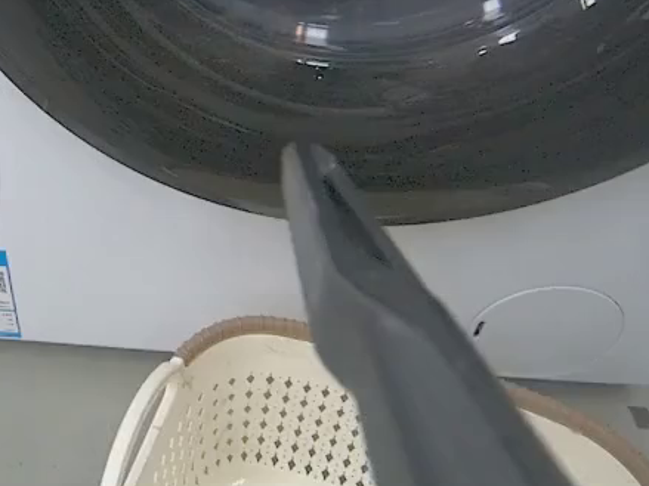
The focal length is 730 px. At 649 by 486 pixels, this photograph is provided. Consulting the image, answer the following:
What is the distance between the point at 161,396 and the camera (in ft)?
1.554

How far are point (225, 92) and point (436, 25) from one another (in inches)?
5.08

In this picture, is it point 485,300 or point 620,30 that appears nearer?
point 620,30

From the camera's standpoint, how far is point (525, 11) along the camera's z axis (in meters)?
0.420

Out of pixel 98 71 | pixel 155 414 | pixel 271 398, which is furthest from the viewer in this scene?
pixel 271 398

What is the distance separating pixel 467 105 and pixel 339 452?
285 millimetres

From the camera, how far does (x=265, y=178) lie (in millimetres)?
439

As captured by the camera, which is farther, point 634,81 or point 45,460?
point 45,460

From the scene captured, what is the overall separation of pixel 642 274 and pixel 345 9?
0.989 ft

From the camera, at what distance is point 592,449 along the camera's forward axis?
0.497 metres

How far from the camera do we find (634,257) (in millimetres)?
577

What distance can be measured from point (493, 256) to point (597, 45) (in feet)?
0.652

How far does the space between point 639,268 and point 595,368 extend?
0.119m

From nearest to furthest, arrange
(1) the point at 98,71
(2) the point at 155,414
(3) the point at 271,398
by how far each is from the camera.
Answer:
1. (1) the point at 98,71
2. (2) the point at 155,414
3. (3) the point at 271,398

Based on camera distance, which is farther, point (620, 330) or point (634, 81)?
point (620, 330)

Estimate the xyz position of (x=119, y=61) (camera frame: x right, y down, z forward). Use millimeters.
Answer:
(-115, -101, 391)

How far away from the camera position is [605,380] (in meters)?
0.683

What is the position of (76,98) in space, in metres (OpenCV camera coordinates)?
(-0.143, -0.082, 0.399)

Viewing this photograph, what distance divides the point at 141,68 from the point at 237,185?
9.4 cm

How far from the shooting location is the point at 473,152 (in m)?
0.432

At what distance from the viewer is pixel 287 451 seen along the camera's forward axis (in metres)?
0.583

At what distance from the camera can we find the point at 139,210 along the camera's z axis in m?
0.511

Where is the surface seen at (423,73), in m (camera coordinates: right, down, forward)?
(0.055, -0.096, 0.423)
